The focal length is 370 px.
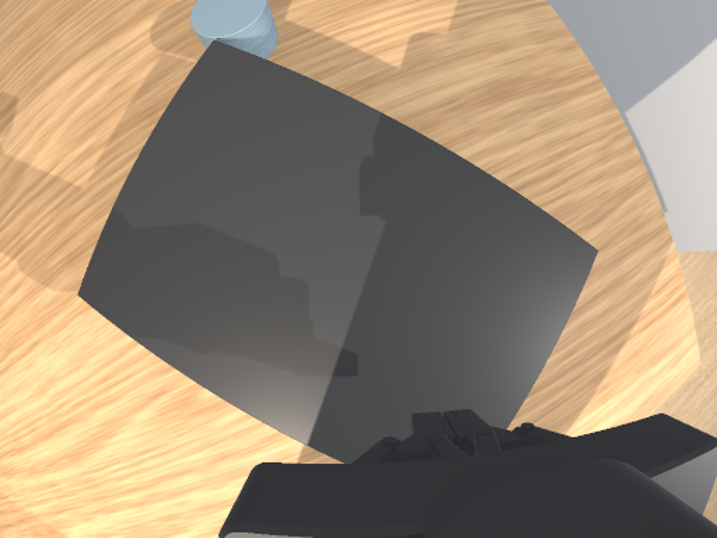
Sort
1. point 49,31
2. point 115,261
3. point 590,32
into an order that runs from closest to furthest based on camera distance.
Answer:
point 115,261 → point 49,31 → point 590,32

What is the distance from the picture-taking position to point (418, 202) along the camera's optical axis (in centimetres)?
16.7

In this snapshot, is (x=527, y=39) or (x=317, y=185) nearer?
(x=317, y=185)

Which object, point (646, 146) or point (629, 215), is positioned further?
point (646, 146)

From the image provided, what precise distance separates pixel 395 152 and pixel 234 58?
0.100m

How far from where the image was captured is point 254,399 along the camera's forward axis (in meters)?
0.167

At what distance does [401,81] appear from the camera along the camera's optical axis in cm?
21.1

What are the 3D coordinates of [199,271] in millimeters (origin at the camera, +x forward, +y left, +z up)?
(166, 76, -1)

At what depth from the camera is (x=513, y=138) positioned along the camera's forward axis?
0.696 feet

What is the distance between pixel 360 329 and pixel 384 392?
0.108ft

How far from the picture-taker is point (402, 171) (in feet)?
0.548

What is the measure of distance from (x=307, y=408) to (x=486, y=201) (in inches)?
5.17

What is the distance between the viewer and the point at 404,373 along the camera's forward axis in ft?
0.552

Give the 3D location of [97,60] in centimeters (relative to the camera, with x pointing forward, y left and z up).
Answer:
(20.6, 20.4, 16.3)

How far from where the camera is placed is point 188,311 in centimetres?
16.6

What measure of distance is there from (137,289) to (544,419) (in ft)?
0.853

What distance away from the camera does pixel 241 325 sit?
0.166 meters

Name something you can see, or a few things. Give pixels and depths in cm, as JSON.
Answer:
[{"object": "cylinder", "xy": [235, 24], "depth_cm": 16.7}, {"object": "box", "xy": [329, 261], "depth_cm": 16.7}]
